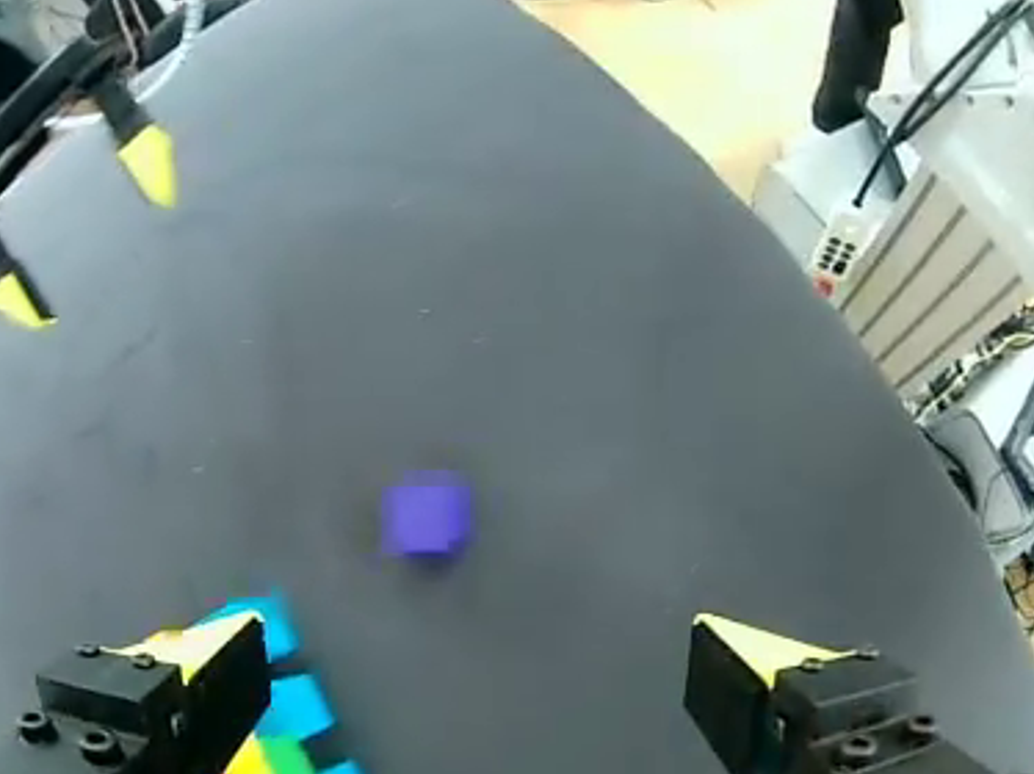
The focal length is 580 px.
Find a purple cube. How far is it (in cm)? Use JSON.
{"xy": [427, 510], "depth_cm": 25.0}
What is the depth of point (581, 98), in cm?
34.6
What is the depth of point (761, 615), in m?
0.23
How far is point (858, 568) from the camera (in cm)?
22.9
